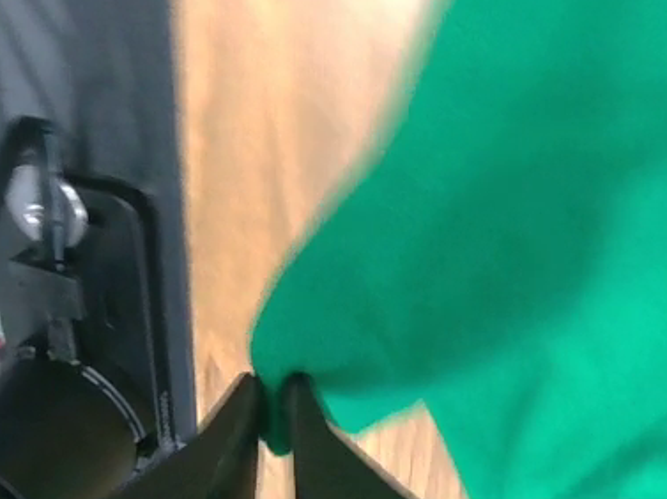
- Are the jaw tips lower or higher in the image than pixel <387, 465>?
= higher
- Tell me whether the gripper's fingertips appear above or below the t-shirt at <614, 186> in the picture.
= below
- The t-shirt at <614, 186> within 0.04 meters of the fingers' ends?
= no
